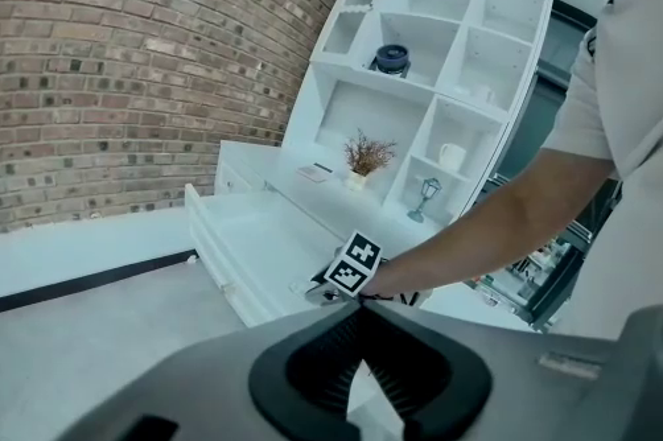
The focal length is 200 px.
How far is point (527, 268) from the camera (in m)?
3.02
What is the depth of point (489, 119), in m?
0.61
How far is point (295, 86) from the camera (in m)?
1.09
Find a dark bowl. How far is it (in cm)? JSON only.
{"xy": [388, 58], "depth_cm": 78.2}
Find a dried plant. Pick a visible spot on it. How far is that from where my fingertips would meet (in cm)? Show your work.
Where the fingertips would meet: pixel (365, 299), depth ≈ 11.0 cm
Dried plant: pixel (366, 155), depth ≈ 81.0 cm
Ahead = object depth - fingertip depth = 81.0 - 11.0 = 70.0 cm
Right of the fingertips ≈ 5.2 cm
Down from the fingertips ≈ -27.1 cm
Total distance = sqrt(ahead^2 + right^2 + down^2) = sqrt(70.0^2 + 5.2^2 + (-27.1)^2) = 75.2 cm
